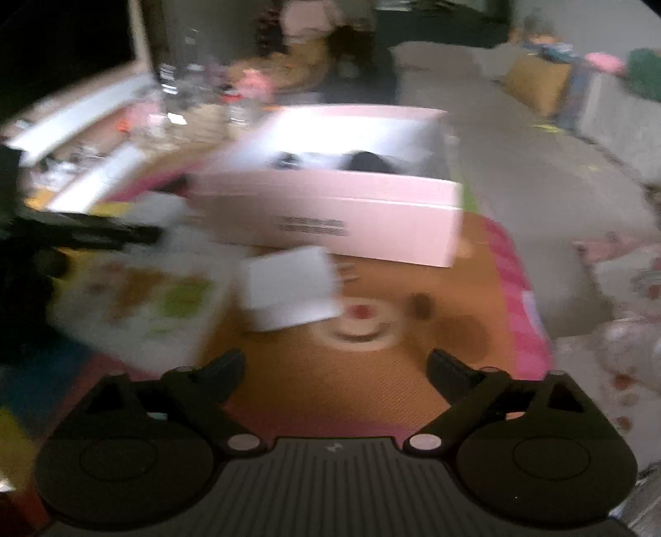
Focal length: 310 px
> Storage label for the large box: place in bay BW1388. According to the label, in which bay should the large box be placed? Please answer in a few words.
Bay BW1388
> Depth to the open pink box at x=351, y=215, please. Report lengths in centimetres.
20.7
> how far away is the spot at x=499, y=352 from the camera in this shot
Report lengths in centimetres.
16.5
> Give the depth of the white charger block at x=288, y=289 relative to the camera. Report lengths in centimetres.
18.2
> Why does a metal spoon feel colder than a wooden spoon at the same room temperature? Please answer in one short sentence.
Metal conducts heat away from the hand faster than wood does.
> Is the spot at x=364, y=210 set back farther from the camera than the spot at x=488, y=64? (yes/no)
No
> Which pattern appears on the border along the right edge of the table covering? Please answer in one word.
Checkered
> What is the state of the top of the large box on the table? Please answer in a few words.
It is open.
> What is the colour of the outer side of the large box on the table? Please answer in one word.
Pink
